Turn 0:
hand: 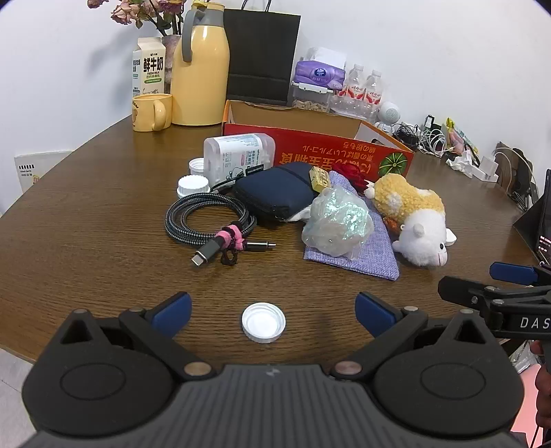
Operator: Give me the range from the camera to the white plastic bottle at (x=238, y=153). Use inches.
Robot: about 11.7 inches
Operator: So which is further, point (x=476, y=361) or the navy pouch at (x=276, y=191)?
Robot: the navy pouch at (x=276, y=191)
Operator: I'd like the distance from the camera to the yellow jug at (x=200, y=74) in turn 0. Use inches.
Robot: about 19.0 inches
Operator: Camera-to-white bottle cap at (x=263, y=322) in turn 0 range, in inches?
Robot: about 6.8 inches
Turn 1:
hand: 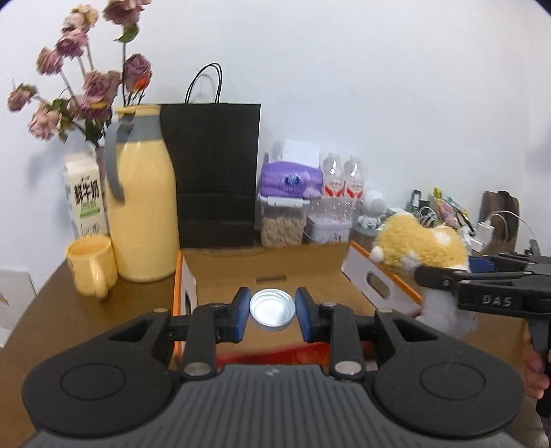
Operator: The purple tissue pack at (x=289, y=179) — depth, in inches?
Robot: about 21.6 inches
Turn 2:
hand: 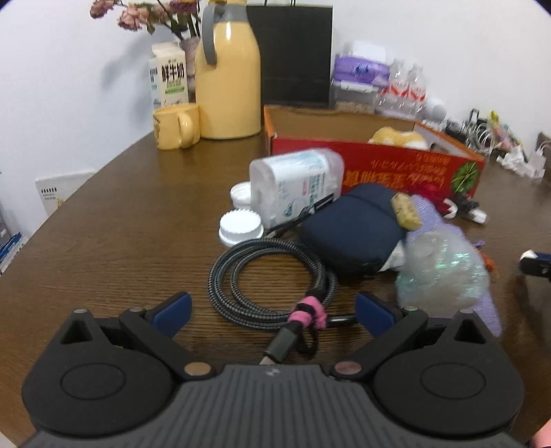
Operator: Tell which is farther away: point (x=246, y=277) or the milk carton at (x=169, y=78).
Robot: the milk carton at (x=169, y=78)
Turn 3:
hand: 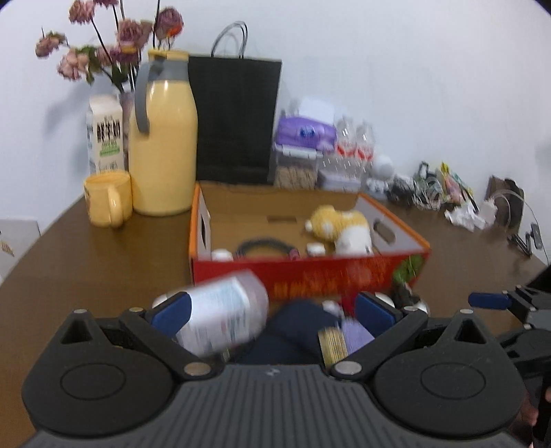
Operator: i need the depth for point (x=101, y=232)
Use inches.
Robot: about 14.9 inches
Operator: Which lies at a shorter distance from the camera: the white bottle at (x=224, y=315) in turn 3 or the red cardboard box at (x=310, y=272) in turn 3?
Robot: the white bottle
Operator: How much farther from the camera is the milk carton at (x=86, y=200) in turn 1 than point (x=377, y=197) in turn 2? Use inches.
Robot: 8.1 inches
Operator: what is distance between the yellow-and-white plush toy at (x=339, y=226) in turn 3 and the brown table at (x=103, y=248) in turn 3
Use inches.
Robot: about 15.2 inches
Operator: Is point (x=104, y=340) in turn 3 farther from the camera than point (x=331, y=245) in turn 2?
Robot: no
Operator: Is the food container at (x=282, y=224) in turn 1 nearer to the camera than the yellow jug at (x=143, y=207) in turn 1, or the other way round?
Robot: the yellow jug
